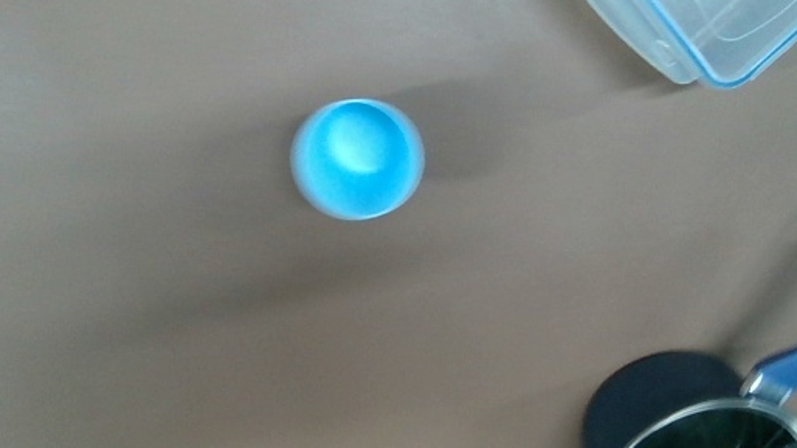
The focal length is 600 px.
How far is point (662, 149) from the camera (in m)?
0.464
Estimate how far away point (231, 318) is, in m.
0.506
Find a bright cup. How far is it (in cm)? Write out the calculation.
Pixel: (357, 160)
Edge pixels: (357, 99), (357, 219)
Apparent span = 219 − 99 = 120 px
True span ≈ 7.7 cm
Depth = focal length × true span ÷ apparent span = 600 × 7.7 ÷ 120 = 38.5 cm
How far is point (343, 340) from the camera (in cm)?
51.6
